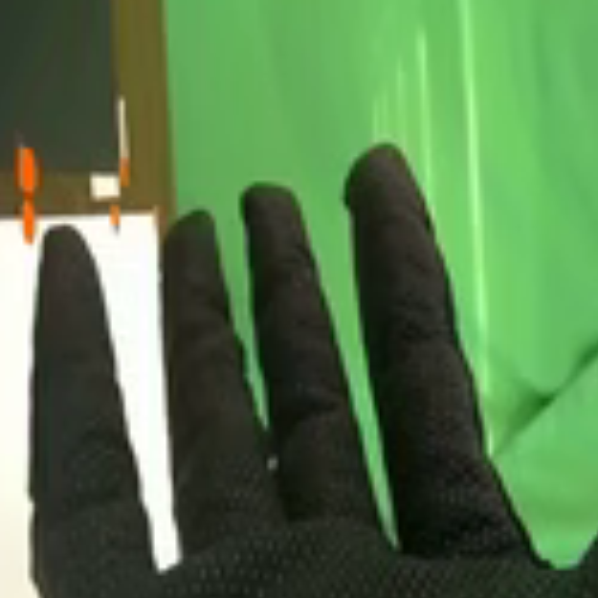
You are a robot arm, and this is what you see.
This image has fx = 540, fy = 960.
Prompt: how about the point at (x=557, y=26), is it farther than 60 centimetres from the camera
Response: Yes

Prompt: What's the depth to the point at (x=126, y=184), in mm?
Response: 411 millimetres

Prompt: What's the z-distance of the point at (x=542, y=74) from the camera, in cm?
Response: 130.9 centimetres

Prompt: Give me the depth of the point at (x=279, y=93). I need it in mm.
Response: 1262 millimetres

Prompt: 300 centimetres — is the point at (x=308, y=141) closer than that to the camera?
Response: Yes

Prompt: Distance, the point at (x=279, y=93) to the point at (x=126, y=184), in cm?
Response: 88.3 centimetres

